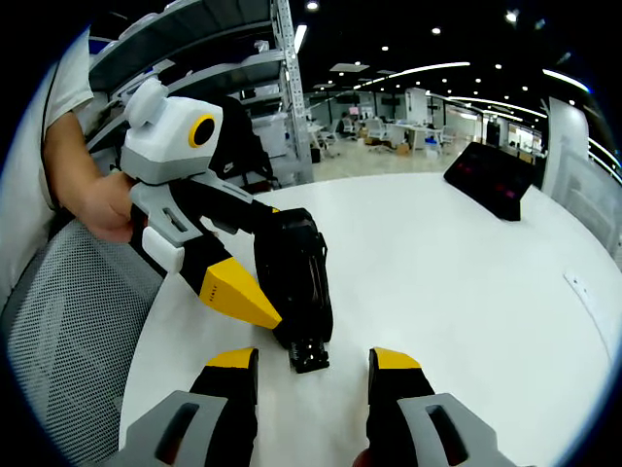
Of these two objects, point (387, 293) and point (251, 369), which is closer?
point (251, 369)

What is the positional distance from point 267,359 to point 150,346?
0.144 meters

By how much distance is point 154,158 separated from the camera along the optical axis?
0.093 m

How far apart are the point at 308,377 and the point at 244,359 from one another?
0.233ft

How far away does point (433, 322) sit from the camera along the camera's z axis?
0.153 m

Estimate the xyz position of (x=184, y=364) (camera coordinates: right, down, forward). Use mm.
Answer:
(-122, 111, 142)

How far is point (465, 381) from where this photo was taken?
9.9 cm

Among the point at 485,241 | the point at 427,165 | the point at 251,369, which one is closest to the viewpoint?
the point at 251,369

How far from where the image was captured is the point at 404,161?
3.249 meters

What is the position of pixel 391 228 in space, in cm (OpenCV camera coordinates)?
(11.1, -2.7, 28.3)

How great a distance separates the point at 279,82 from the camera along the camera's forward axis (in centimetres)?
106.8

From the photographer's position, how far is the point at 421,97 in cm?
386.5

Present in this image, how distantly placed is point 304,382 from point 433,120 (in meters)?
6.158

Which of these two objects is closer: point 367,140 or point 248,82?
point 248,82

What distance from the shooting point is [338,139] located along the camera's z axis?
469.7cm

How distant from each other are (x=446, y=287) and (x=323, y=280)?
0.454 ft

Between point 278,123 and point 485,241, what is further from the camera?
point 278,123

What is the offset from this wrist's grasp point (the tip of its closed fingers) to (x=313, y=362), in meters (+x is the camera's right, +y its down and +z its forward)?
(-0.005, 0.020, 0.005)

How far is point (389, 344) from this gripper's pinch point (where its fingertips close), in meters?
0.063

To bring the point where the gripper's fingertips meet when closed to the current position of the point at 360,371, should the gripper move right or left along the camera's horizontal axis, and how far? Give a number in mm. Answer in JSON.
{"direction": "right", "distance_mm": 30}

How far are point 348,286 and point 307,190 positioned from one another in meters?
0.305

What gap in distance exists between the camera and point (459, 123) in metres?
3.652

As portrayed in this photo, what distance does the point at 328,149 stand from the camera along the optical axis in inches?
163.42

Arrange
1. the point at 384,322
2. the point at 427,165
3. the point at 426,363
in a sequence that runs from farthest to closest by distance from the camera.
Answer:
the point at 427,165, the point at 384,322, the point at 426,363

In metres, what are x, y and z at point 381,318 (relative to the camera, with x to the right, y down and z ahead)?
(0.060, 0.064, 0.169)

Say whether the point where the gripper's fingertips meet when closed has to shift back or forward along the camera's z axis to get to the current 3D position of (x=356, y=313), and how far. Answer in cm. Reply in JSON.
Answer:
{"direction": "forward", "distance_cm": 5.2}

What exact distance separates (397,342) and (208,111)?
9.04 inches
